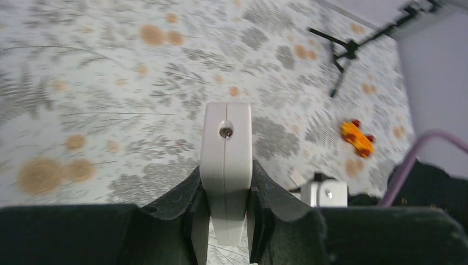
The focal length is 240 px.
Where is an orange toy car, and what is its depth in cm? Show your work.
Location: (361, 141)
Endpoints: (344, 122), (372, 152)
Apparent span = sqrt((372 - 344)^2 + (152 - 122)^2) = 41 px
Physical span ≈ 10.8 cm
Distance = focal length * physical span / apparent span = 240 * 10.8 / 41 = 63.2 cm
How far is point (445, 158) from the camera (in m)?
0.741
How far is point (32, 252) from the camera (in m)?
0.030
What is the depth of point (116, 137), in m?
0.343
